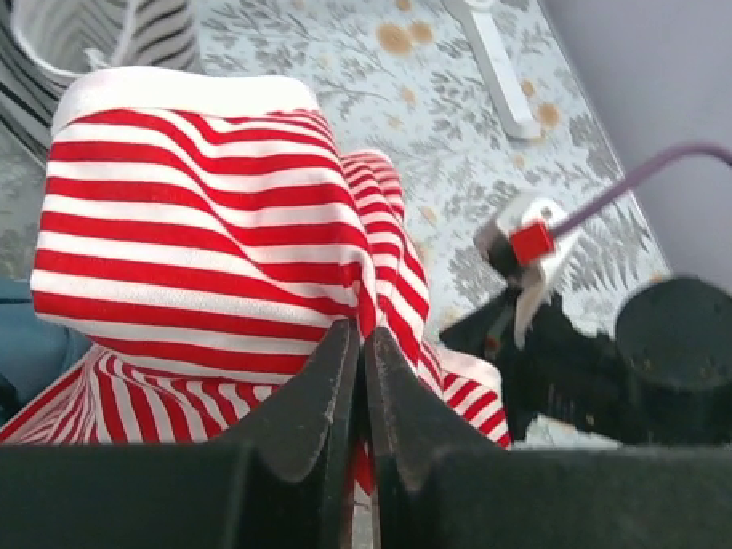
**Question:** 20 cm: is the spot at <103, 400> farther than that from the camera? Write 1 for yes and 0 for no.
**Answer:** 0

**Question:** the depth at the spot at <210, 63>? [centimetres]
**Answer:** approx. 54.7 cm

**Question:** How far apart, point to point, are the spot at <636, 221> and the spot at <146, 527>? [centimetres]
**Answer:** approx. 77.9 cm

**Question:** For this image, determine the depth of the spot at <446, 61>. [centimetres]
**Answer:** approx. 67.5 cm

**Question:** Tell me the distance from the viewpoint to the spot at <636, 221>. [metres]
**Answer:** approx. 0.733 m

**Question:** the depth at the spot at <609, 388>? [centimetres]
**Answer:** approx. 34.6 cm

